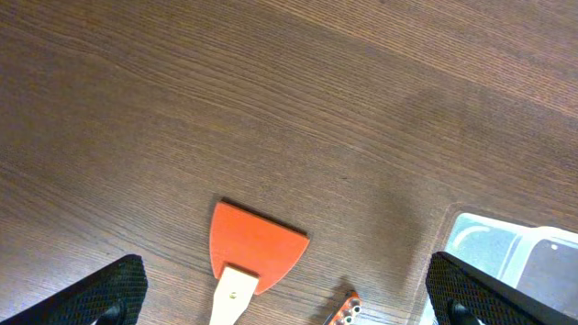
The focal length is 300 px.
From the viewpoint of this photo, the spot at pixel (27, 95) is 29.1 cm away.
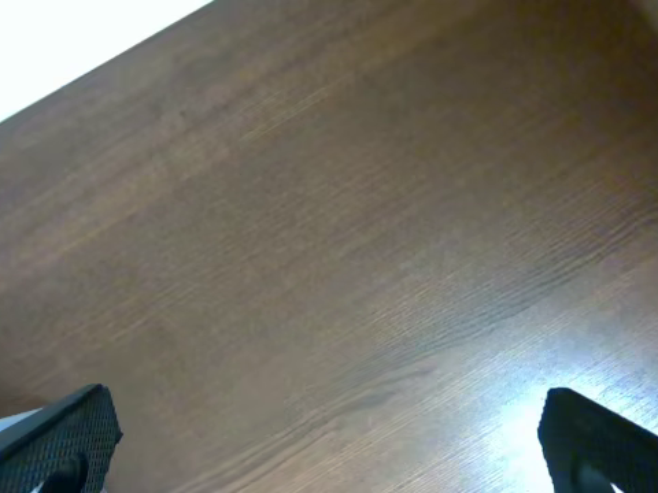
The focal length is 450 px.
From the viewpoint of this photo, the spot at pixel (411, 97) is 43.9 cm away.
